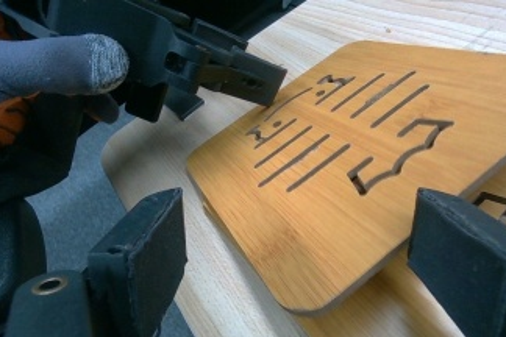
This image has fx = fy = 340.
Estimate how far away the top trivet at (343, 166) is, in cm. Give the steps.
Real span ≈ 14.4 cm
Edges: (239, 247), (490, 54)
Apparent span = √((490 - 239)² + (247 - 54)²) = 317 px
Distance = focal length · real span / apparent span = 340 · 14.4 / 317 = 15.4 cm
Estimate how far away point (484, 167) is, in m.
0.120
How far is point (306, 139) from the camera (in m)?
0.171
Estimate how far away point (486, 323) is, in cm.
7.0
